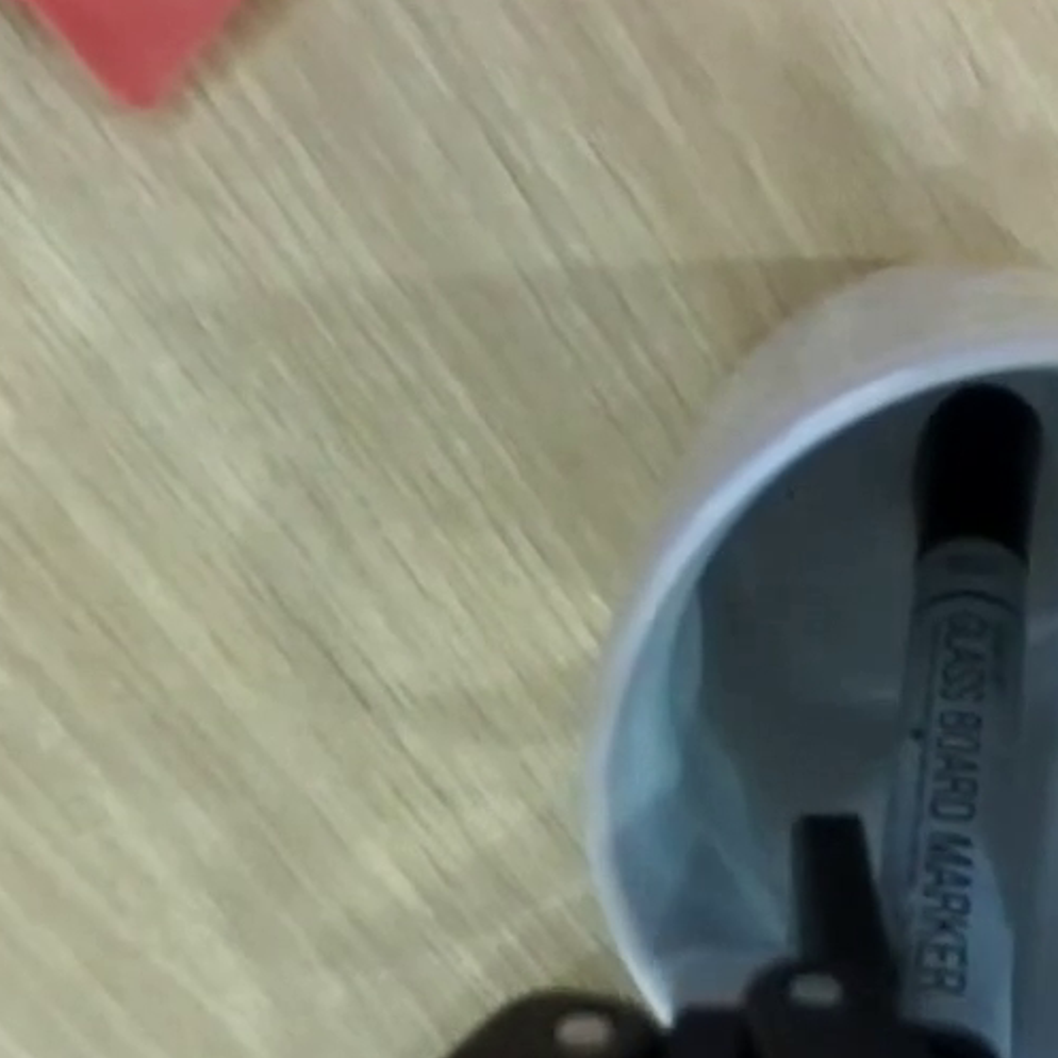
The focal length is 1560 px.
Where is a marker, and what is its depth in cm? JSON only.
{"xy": [982, 437], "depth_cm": 21.5}
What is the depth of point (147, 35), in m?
0.234
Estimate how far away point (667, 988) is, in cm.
15.2
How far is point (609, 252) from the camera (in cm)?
24.7
